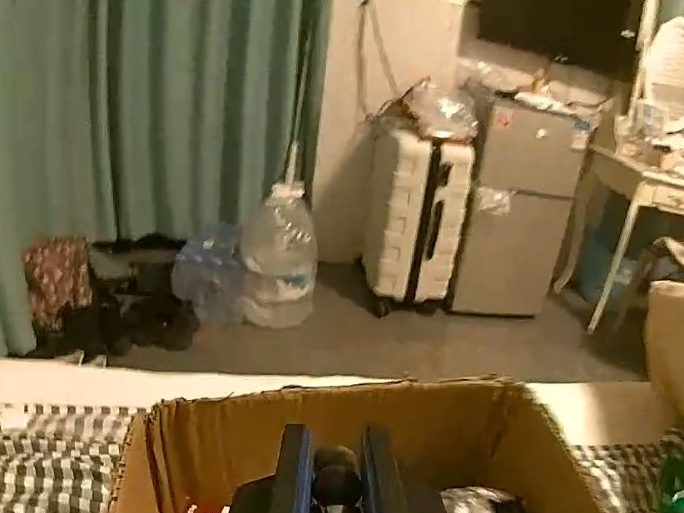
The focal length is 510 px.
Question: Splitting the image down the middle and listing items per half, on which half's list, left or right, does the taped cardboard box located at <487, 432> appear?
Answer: right

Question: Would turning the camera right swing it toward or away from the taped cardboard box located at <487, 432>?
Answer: toward

